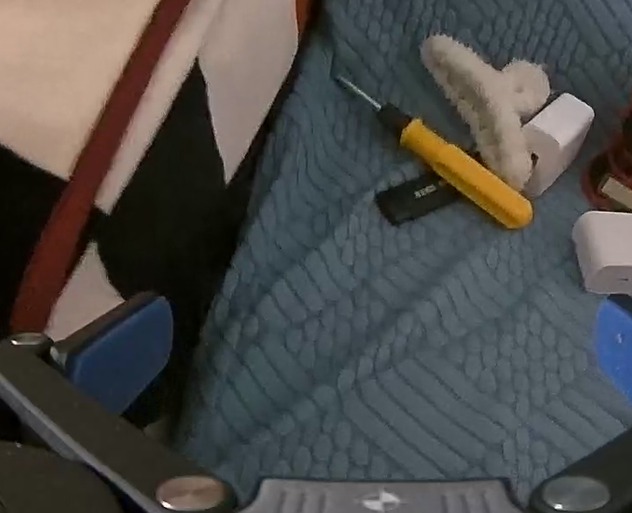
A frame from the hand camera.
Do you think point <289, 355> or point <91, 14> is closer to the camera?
Point <91, 14> is the nearer one.

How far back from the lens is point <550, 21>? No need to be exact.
It's roughly 383 mm from the lens.

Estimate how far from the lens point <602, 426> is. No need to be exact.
308 mm from the camera.

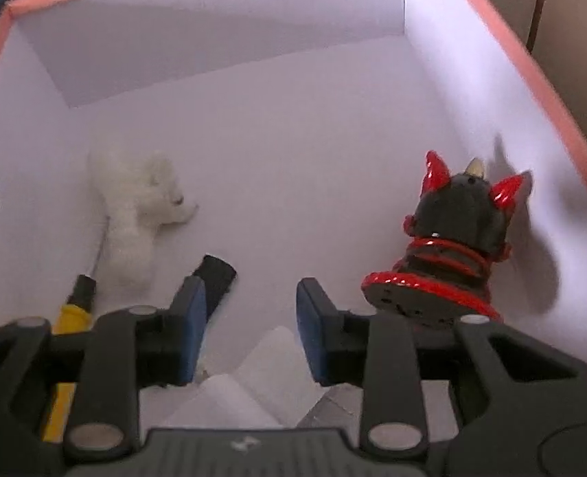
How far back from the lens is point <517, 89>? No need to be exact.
It's roughly 222 mm from the lens.

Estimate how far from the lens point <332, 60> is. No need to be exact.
380 mm from the camera.

